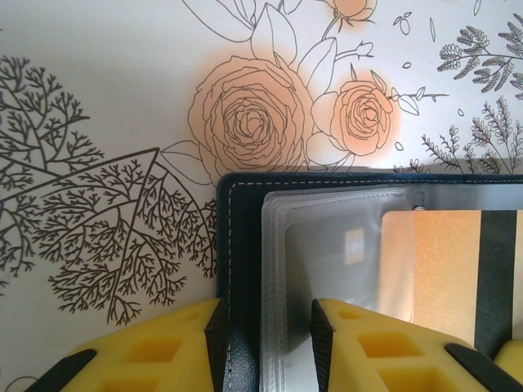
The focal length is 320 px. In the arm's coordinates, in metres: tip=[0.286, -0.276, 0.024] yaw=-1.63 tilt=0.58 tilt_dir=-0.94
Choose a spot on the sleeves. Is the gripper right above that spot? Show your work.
Sleeves: pixel (265, 314)
Going straight down, the gripper lands at: (268, 311)
Gap right in the picture: about -0.001 m
Gap up in the picture: about -0.001 m
Picture right, in the arm's axes = (cos(yaw), sin(yaw)) = (cos(-1.63), sin(-1.63)) = (-0.059, -0.998)
Picture up, in the arm's axes = (-sin(yaw), cos(yaw)) = (0.998, -0.059)
Move = gap right * picture right + gap up * picture up = -0.001 * (-0.059, -0.998) + (-0.001) * (0.998, -0.059) = (-0.001, 0.001) m
Goal = tip + move = (0.286, -0.276) + (-0.001, 0.001) = (0.285, -0.275) m
Length of the move = sqrt((-0.001)^2 + 0.001^2) = 0.001 m
Lined up (within 0.02 m)? 0.001 < 0.02, so yes
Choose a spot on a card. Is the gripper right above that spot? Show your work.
Card: pixel (437, 269)
Going straight down, the gripper lands at: (268, 311)
Gap right in the picture: about 0.077 m
Gap up in the picture: about 0.000 m
Picture right, in the arm's axes = (cos(yaw), sin(yaw)) = (cos(-1.63), sin(-1.63)) = (-0.059, -0.998)
Picture up, in the arm's axes = (-sin(yaw), cos(yaw)) = (0.998, -0.059)
Move = gap right * picture right + gap up * picture up = 0.077 * (-0.059, -0.998) + 0.000 * (0.998, -0.059) = (-0.005, -0.077) m
Goal = tip + move = (0.286, -0.276) + (-0.005, -0.077) = (0.281, -0.353) m
Length of the move = sqrt((-0.005)^2 + (-0.077)^2) = 0.077 m
Lined up (within 0.02 m)? 0.077 >= 0.02, so no
